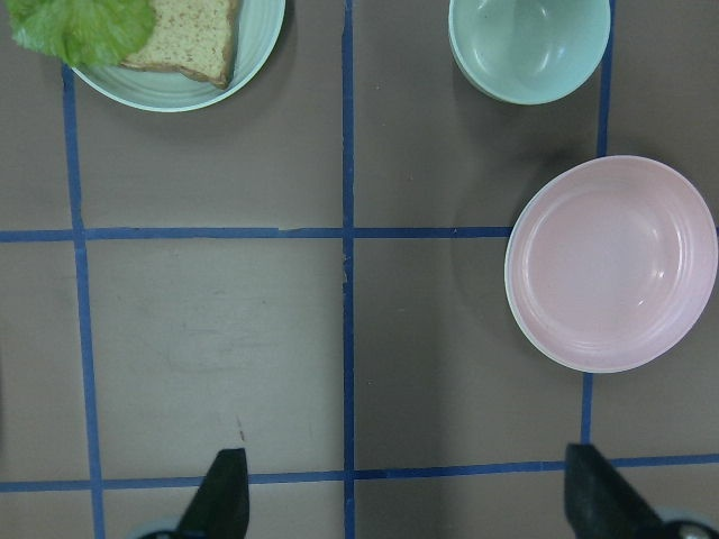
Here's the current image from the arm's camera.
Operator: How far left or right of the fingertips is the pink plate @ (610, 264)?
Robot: 225 mm right
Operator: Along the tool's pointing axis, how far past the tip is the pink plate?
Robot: 351 mm
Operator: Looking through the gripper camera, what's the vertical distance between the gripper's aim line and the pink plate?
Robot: 25 mm up
